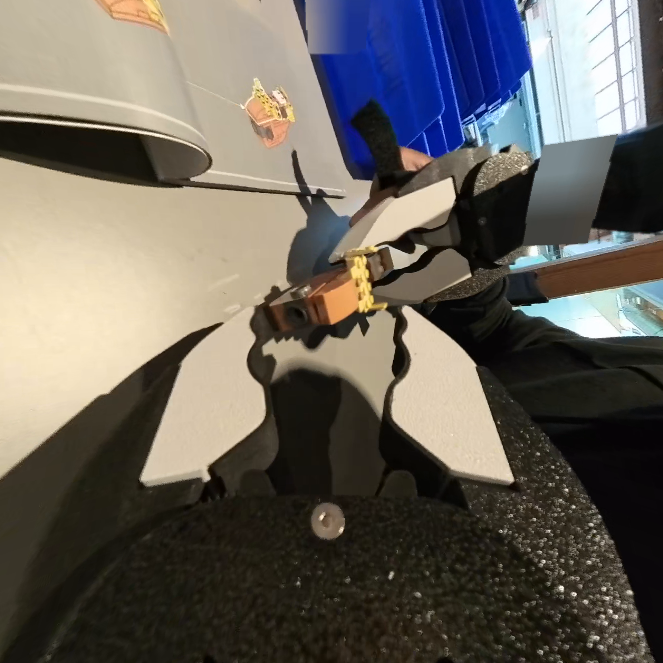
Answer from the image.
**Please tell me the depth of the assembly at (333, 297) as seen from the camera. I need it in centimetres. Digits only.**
13.7

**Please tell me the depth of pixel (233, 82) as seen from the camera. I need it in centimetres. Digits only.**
17.9

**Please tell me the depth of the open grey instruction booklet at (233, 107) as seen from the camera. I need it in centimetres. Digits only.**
17.5

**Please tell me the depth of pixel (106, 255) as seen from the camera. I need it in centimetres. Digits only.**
11.1

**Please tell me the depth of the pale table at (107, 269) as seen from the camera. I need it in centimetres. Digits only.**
11.1

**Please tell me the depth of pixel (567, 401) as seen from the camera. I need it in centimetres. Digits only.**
27.3

